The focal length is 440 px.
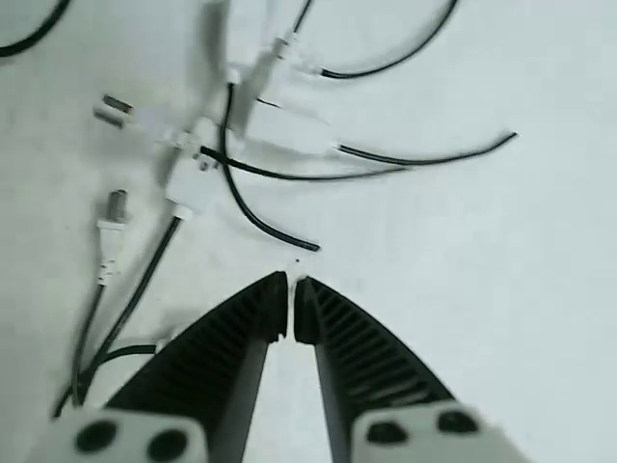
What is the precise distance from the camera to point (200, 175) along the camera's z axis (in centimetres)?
25.4

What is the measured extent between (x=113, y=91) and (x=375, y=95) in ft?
0.506

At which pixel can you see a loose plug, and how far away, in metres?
(109,236), 0.236 metres

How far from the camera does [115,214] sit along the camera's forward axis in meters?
0.234

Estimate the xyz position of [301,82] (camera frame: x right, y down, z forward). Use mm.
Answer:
(-1, -86, 265)

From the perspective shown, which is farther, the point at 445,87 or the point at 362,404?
the point at 445,87

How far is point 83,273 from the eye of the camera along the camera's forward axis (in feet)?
0.824

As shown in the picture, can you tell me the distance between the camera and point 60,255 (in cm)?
24.8

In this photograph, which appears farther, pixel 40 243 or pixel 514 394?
pixel 514 394

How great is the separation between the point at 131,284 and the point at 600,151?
12.53 inches

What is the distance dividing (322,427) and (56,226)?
0.663 feet

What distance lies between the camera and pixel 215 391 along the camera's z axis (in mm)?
86

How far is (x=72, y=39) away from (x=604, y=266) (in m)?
0.370

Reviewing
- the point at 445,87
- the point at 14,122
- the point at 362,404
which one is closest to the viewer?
the point at 362,404

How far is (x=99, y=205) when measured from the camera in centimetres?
25.0

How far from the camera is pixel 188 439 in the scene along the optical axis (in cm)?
7.1

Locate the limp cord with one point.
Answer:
(91, 318)

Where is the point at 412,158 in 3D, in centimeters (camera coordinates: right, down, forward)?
(7.0, -4.3, 28.0)

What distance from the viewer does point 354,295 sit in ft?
0.917
